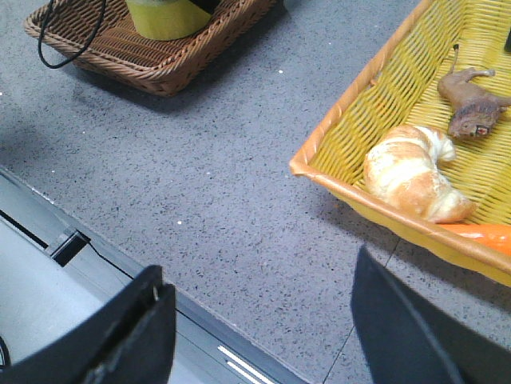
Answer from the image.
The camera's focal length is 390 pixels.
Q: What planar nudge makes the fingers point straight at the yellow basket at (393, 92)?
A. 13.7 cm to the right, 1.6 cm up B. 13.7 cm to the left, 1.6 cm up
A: A.
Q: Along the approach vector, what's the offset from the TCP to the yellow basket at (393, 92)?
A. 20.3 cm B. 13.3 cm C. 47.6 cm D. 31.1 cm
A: D.
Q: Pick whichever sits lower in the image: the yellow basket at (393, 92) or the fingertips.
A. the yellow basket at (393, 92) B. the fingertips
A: B.
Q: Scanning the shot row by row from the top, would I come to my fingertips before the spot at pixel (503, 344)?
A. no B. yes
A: B.
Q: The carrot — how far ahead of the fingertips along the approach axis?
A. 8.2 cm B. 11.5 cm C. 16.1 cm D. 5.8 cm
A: C.
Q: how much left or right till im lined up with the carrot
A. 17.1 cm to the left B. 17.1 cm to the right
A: B.
